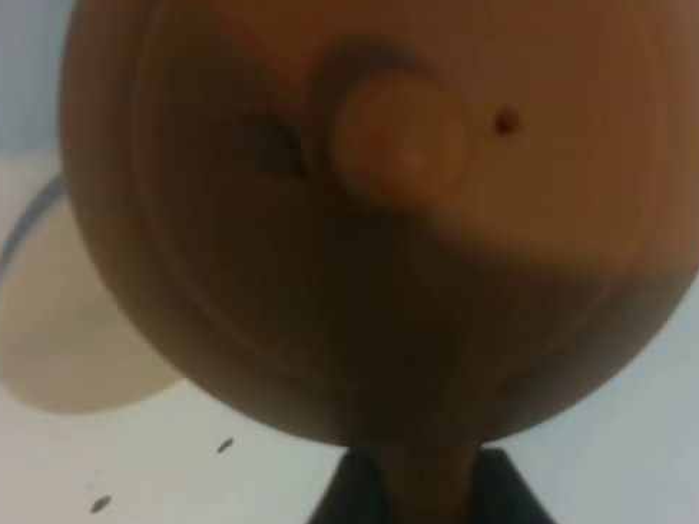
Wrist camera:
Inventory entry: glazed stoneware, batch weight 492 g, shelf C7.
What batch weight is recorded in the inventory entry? The recorded batch weight is 492 g.
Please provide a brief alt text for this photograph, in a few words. Blurry close-up of a round brown object
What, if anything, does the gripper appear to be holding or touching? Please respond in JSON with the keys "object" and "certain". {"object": "something brown between the fingertips, too blurred to identify", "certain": false}
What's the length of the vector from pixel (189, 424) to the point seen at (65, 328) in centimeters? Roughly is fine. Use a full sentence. The estimated distance from the point seen at (65, 328) to pixel (189, 424) is 11 centimeters.
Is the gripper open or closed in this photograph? The gripper appears to be partly open, as its two dark fingertips are visibly apart.
